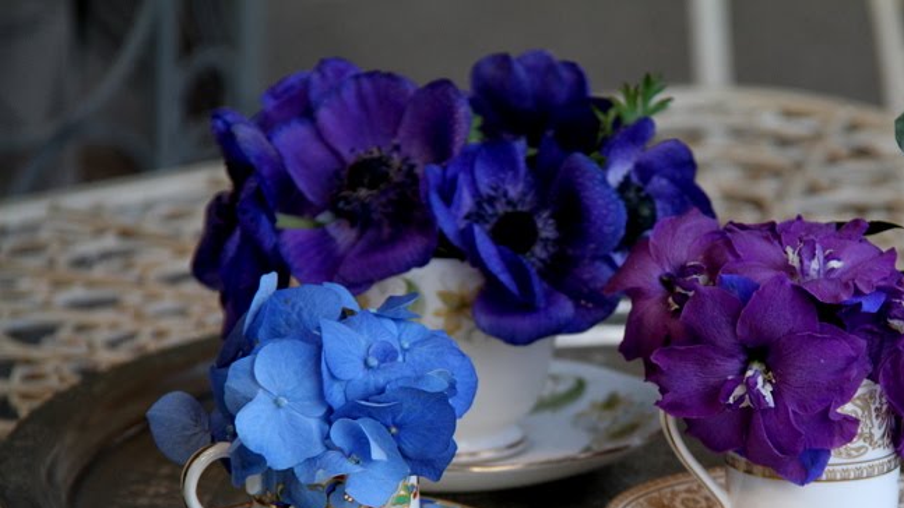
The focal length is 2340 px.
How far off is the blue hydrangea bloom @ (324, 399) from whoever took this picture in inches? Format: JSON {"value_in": 24.6}
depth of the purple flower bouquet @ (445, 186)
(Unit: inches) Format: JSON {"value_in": 29.0}
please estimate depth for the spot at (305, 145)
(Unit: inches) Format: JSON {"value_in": 29.5}
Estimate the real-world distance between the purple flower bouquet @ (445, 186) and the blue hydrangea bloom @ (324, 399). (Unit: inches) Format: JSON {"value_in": 5.2}
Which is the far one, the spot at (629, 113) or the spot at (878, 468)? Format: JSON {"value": "spot at (629, 113)"}
